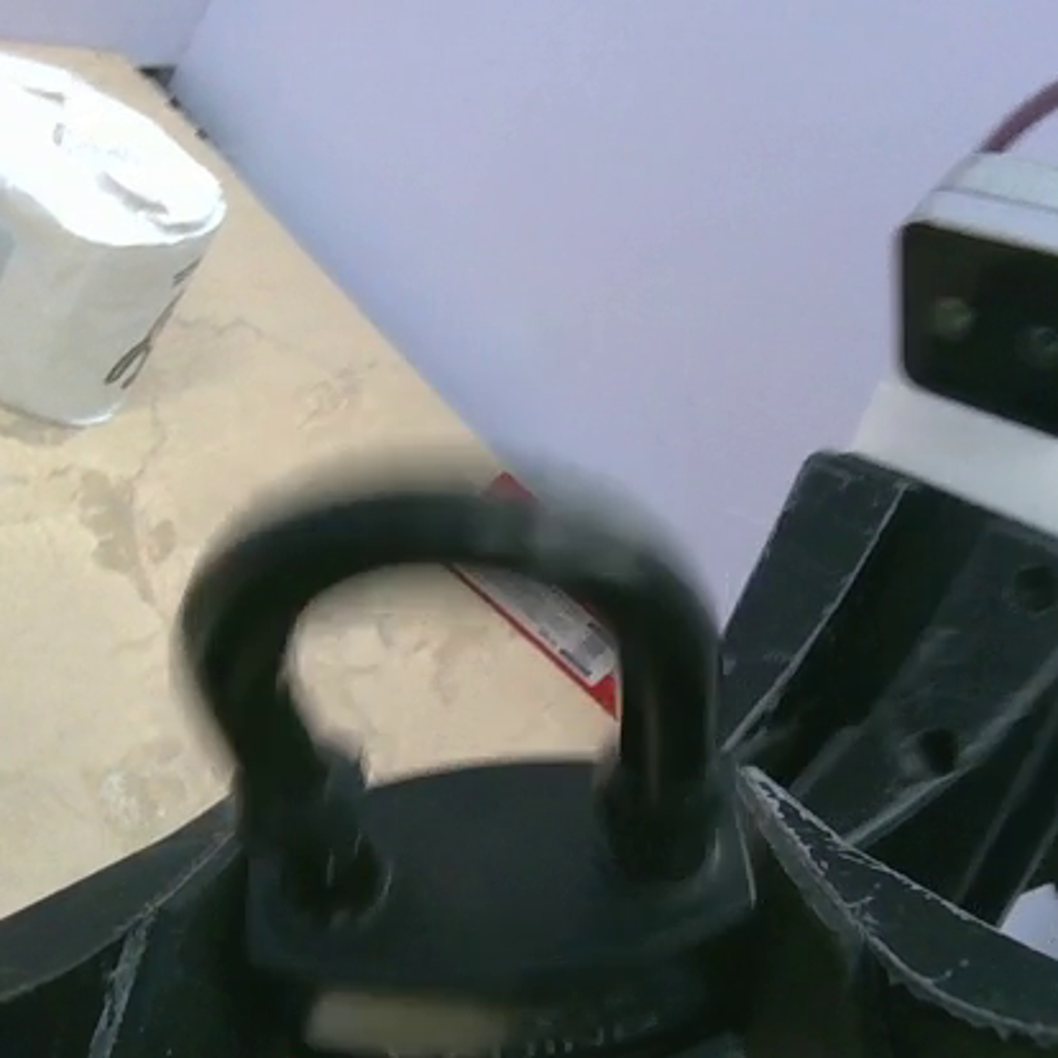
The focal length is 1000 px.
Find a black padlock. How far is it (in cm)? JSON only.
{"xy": [491, 939], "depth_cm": 10.0}
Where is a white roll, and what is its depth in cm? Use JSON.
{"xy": [54, 223], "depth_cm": 38.3}
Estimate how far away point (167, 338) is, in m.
0.546
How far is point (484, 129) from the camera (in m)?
0.665
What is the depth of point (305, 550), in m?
0.073
